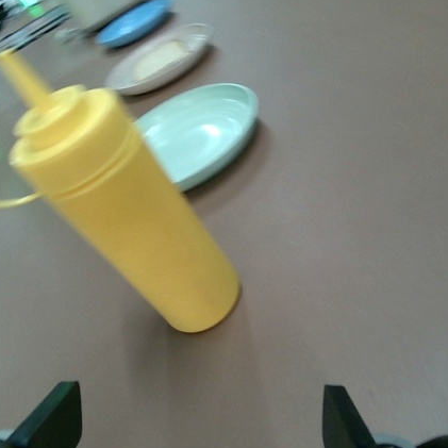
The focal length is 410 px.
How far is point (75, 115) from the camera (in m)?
0.196
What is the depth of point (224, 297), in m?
0.288
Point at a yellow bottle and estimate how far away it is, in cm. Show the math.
Position in the image: (119, 205)
Endpoints: (71, 224), (149, 149)
Size in pixels = √((149 − 71)² + (224 − 149)²) = 108 px
Real size ≈ 5.8 cm
Depth = focal length × real size / size in pixels = 410 × 5.8 / 108 = 22.0 cm
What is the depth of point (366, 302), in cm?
25.5
